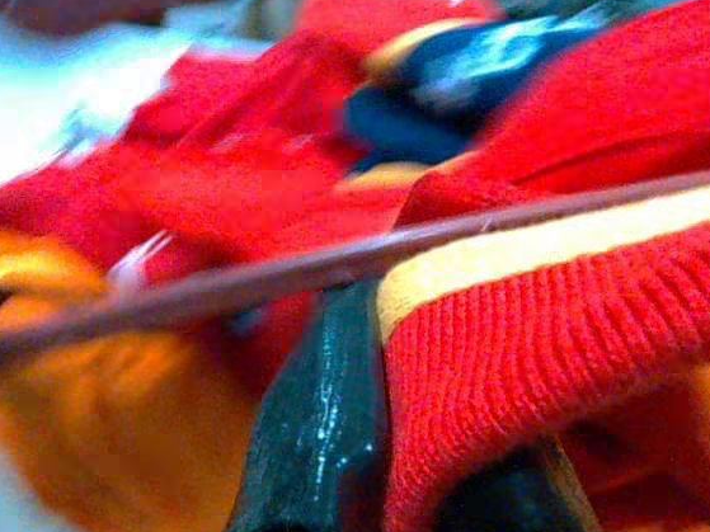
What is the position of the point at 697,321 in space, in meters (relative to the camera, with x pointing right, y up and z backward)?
(0.034, -0.005, -0.051)

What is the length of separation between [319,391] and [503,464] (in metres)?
0.022

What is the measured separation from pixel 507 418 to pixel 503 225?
3.2cm

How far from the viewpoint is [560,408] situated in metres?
0.055

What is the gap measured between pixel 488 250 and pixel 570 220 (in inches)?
0.46

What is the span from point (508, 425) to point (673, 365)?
0.057 ft

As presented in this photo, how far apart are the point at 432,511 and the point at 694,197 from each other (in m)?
0.052

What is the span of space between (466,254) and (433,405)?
0.85 inches

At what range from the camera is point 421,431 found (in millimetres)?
58

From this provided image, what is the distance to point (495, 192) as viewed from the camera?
0.087 m

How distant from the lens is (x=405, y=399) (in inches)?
2.46

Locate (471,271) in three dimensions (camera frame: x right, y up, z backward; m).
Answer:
(0.015, -0.001, -0.068)

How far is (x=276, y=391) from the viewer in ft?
0.220

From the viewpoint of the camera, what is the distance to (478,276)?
0.218 ft

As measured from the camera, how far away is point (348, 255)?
8.3 centimetres

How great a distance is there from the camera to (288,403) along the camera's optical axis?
0.208ft

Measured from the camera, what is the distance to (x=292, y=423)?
61 mm

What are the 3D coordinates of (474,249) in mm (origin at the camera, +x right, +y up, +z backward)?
(16, 2, -71)
